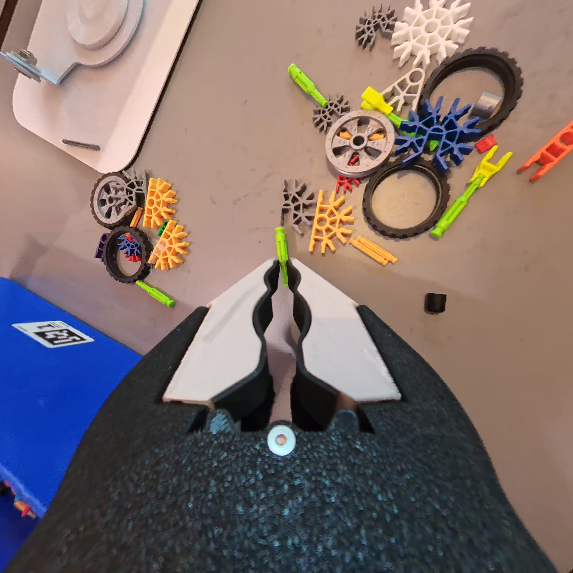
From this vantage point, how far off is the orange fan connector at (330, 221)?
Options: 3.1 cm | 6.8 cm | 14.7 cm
14.7 cm
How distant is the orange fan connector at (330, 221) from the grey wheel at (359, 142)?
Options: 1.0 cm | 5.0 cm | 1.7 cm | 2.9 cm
5.0 cm
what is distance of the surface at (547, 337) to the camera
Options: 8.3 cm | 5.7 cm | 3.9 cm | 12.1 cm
12.1 cm
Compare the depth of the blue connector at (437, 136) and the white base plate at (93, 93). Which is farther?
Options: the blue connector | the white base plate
the white base plate
